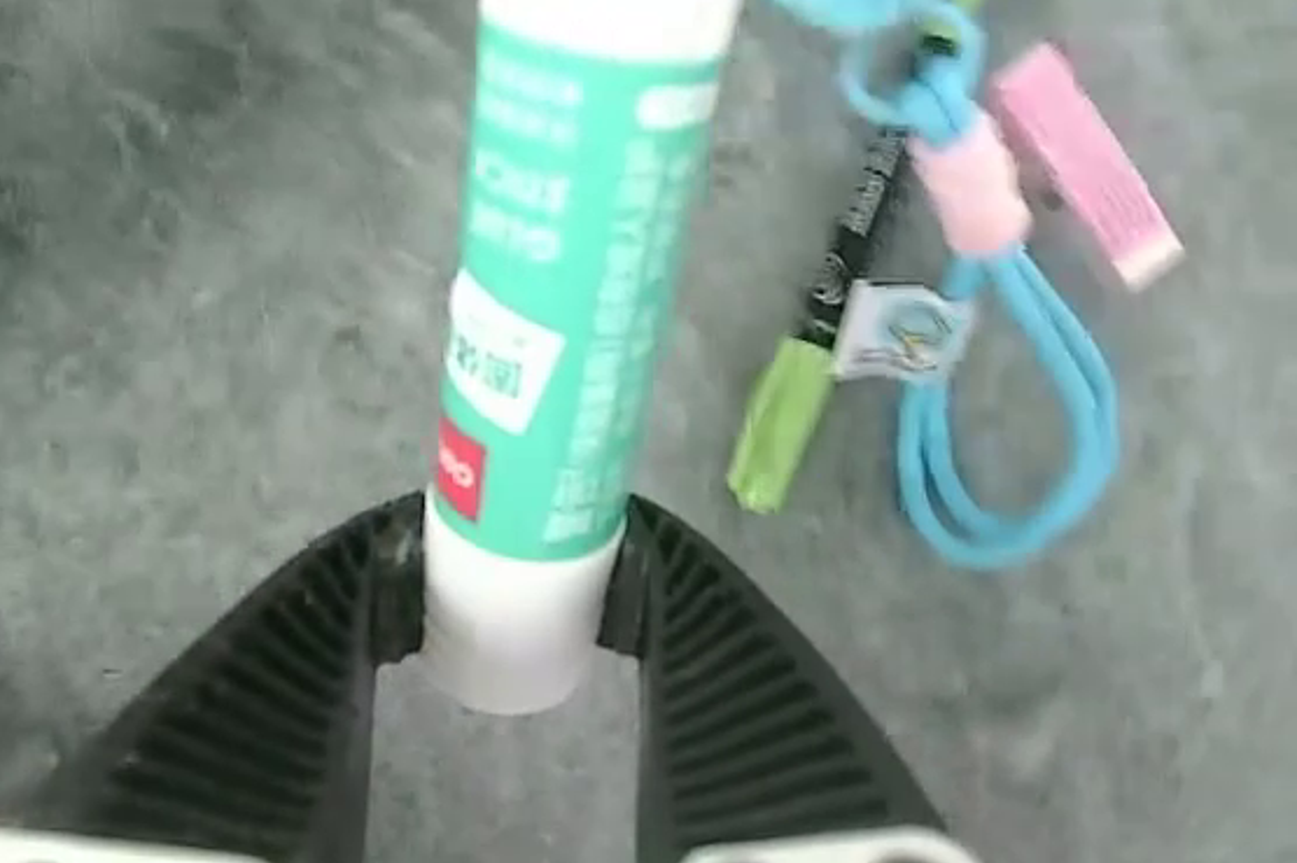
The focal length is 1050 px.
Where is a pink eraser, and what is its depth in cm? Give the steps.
Pixel: (1081, 166)
Opposite edges: (1014, 64), (1150, 281)
Apparent size = sqrt((1150 - 1014)**2 + (281 - 64)**2) = 256 px
True size ~ 6.0 cm
Distance = focal length * true size / apparent size = 1050 * 6.0 / 256 = 24.6 cm
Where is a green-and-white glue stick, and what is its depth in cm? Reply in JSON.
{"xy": [568, 257], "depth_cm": 9.3}
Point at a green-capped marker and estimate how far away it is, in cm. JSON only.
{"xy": [824, 351], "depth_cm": 24.4}
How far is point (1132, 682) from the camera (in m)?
0.27
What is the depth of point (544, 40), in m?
0.08
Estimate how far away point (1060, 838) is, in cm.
27.1
